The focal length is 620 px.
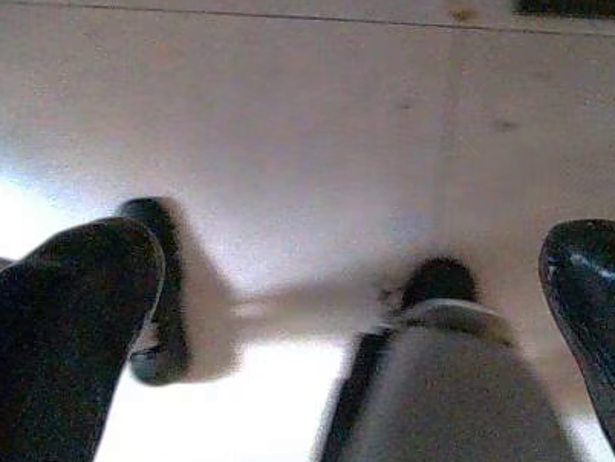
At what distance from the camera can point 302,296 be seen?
0.65 m

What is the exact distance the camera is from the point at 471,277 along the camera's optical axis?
23.83 inches

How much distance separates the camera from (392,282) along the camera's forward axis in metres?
0.63

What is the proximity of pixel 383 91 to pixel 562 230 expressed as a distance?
1.742 ft

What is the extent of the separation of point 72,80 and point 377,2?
0.34m

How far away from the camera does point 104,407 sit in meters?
0.08

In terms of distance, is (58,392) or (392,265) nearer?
(58,392)

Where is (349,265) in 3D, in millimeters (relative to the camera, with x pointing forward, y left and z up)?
(636, -43, -34)

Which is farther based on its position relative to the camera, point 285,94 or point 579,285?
point 285,94

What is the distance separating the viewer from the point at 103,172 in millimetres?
677

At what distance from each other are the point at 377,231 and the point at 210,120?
0.689 ft

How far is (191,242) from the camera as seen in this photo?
0.66 meters

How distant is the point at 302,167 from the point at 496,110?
7.91 inches

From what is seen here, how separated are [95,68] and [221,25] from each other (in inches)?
5.90

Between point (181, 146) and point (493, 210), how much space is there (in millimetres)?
328

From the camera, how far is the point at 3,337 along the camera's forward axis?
67mm

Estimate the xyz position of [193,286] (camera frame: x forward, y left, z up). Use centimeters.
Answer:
(66.3, 12.0, -5.8)

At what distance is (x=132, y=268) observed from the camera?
93 mm

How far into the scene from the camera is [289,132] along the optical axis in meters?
0.63

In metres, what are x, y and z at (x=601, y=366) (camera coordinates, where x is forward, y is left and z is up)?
(0.086, -0.040, -0.018)
